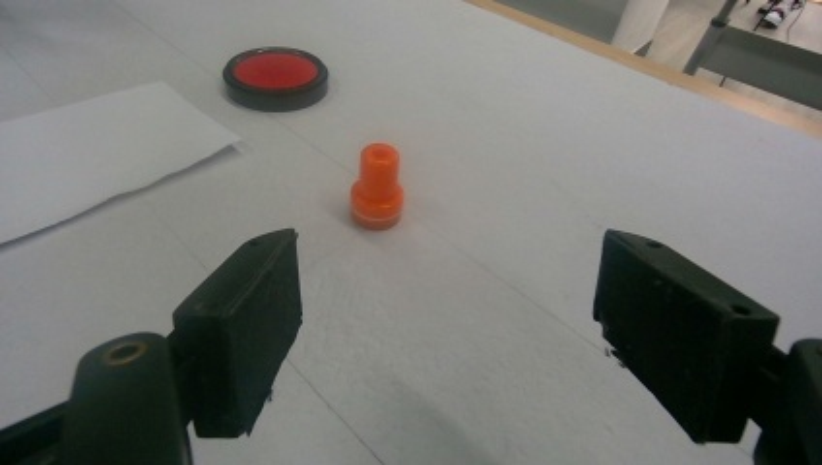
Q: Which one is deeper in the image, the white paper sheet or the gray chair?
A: The gray chair.
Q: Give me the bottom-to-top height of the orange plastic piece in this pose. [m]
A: 0.037m.
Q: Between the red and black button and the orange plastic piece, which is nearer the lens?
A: The orange plastic piece.
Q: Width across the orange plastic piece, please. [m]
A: 0.023m.
